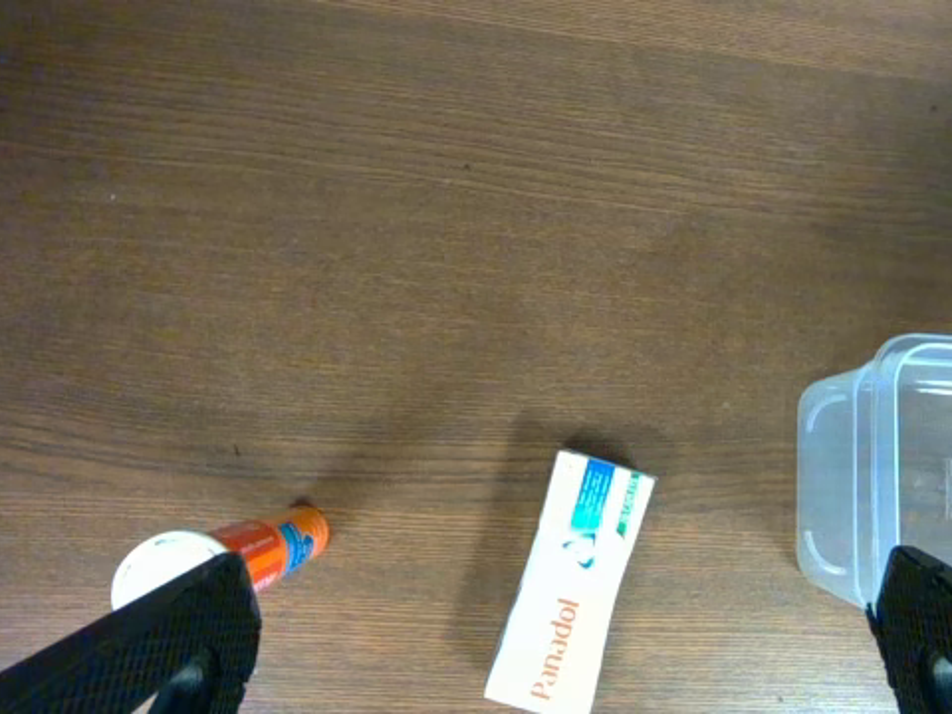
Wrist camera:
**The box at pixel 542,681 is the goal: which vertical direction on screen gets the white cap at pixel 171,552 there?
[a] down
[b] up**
[a]

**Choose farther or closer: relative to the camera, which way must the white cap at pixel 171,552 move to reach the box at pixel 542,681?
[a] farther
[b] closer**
[a]

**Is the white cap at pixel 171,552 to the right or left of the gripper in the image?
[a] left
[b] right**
[a]

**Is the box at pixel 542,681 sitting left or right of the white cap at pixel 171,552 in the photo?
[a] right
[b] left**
[a]

